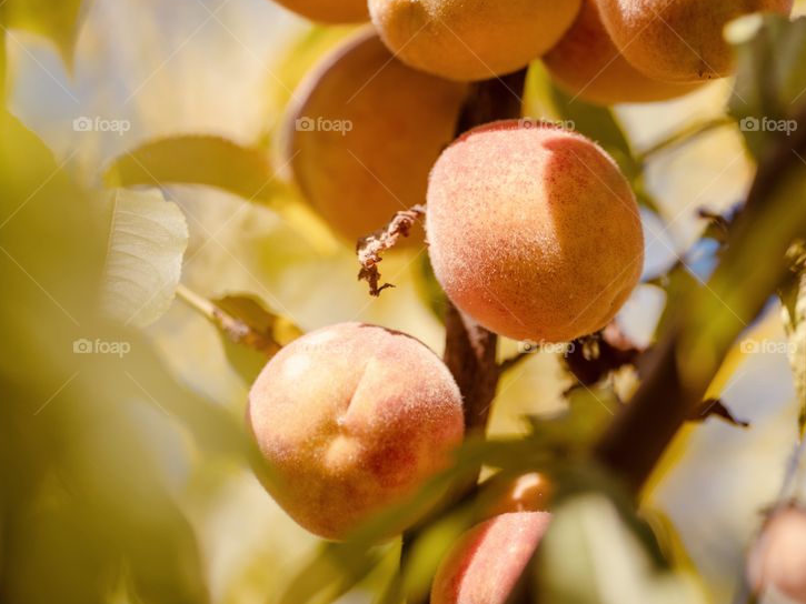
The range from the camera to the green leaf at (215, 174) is 62cm.
